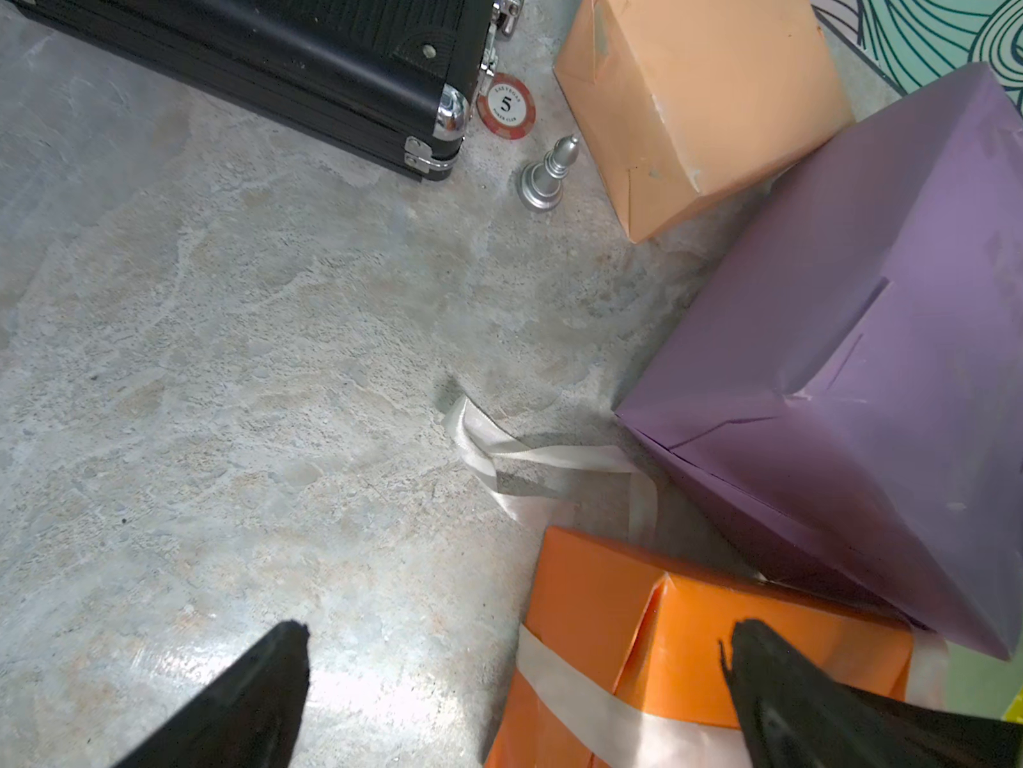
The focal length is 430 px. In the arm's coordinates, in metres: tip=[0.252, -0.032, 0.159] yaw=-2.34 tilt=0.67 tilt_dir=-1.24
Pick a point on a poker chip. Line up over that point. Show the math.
Poker chip: pixel (506, 106)
Spot straight below the gripper: (426, 523)
Gap right in the image ≈ 0.045 m
Gap up in the image ≈ 0.240 m
Image right, in the arm's axes = (cos(yaw), sin(yaw)) = (cos(-2.34), sin(-2.34)) = (-0.696, -0.718)
Image up, in the arm's axes = (-sin(yaw), cos(yaw)) = (0.718, -0.696)
Move = gap right × image right + gap up × image up = 0.045 × (-0.696, -0.718) + 0.240 × (0.718, -0.696) = (0.141, -0.199) m
Goal = tip + move = (0.252, -0.032) + (0.141, -0.199) = (0.393, -0.231) m
Length of the move = √(0.141² + (-0.199)²) = 0.244 m
Lined up before moving (within 0.02 m)? 0.244 ≥ 0.02, so no
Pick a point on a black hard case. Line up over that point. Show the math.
Black hard case: pixel (284, 59)
Spot straight below the gripper: (426, 523)
Gap right in the image ≈ -0.071 m
Gap up in the image ≈ 0.193 m
Image right, in the arm's axes = (cos(yaw), sin(yaw)) = (cos(-2.34), sin(-2.34)) = (-0.696, -0.718)
Image up, in the arm's axes = (-sin(yaw), cos(yaw)) = (0.718, -0.696)
Move = gap right × image right + gap up × image up = -0.071 × (-0.696, -0.718) + 0.193 × (0.718, -0.696) = (0.188, -0.083) m
Goal = tip + move = (0.252, -0.032) + (0.188, -0.083) = (0.440, -0.115) m
Length of the move = √(0.188² + (-0.083)²) = 0.206 m
Lined up before moving (within 0.02 m)? 0.206 ≥ 0.02, so no
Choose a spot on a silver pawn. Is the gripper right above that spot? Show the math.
Silver pawn: pixel (547, 176)
Spot straight below the gripper: (426, 523)
Gap right in the image ≈ 0.063 m
Gap up in the image ≈ 0.186 m
Image right, in the arm's axes = (cos(yaw), sin(yaw)) = (cos(-2.34), sin(-2.34)) = (-0.696, -0.718)
Image up, in the arm's axes = (-sin(yaw), cos(yaw)) = (0.718, -0.696)
Move = gap right × image right + gap up × image up = 0.063 × (-0.696, -0.718) + 0.186 × (0.718, -0.696) = (0.090, -0.175) m
Goal = tip + move = (0.252, -0.032) + (0.090, -0.175) = (0.342, -0.207) m
Length of the move = √(0.090² + (-0.175)²) = 0.197 m
Lined up (within 0.02 m)? 0.197 ≥ 0.02, so no
